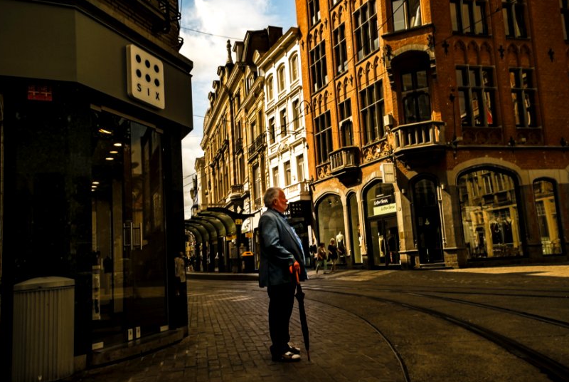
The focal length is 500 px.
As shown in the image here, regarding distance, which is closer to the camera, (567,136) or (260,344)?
(260,344)

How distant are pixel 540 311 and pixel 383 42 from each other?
1714cm

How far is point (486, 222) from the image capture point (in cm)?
2154

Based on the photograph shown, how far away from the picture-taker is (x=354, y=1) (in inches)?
986

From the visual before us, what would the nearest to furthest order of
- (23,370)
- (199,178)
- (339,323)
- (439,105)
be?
(23,370) → (339,323) → (439,105) → (199,178)

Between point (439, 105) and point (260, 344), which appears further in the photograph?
point (439, 105)

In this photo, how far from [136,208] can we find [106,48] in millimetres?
2358

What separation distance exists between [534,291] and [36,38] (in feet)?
32.9

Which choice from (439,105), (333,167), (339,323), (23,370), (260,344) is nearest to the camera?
(23,370)

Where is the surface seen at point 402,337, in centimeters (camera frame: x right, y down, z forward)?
(151, 186, 634)

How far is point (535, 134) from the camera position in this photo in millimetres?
22557

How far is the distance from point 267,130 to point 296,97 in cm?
520

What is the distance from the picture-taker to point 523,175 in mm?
21855

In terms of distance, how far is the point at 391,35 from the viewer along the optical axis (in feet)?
72.6

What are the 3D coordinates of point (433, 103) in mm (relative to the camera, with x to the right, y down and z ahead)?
(6437, -3767, 21327)

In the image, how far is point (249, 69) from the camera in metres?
39.5

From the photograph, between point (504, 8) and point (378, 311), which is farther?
point (504, 8)

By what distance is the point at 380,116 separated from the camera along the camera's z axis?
23391mm

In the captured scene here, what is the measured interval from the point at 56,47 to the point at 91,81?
493mm

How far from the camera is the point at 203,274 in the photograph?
3757 cm

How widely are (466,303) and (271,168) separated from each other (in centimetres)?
2722

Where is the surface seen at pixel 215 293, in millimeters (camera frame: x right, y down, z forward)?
(-2184, 3244, 15836)

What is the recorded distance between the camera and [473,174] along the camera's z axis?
21544mm
